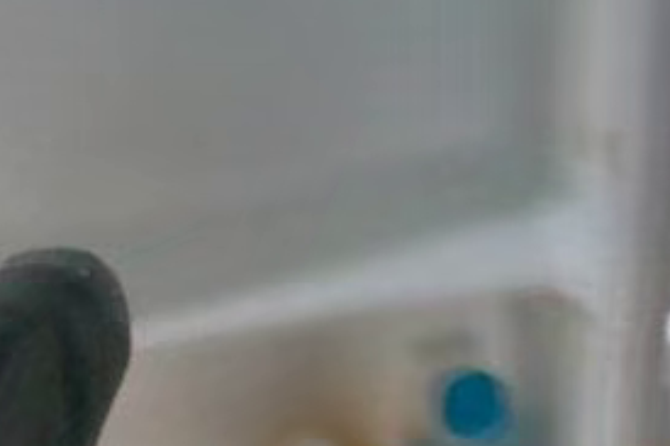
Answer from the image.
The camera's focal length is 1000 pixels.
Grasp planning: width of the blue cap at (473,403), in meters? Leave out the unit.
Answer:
0.031
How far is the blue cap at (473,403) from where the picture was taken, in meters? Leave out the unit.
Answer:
0.461
